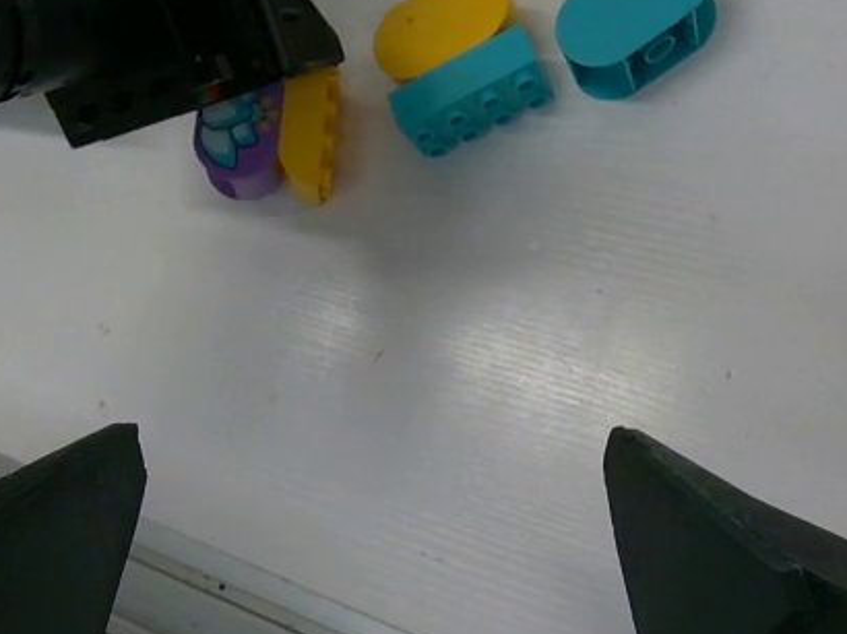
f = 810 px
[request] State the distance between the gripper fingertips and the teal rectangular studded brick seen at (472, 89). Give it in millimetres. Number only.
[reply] 223
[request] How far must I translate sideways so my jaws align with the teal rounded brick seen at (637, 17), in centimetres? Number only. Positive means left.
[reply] -9.4
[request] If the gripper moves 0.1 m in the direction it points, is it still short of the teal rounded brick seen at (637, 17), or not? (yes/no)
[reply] Yes
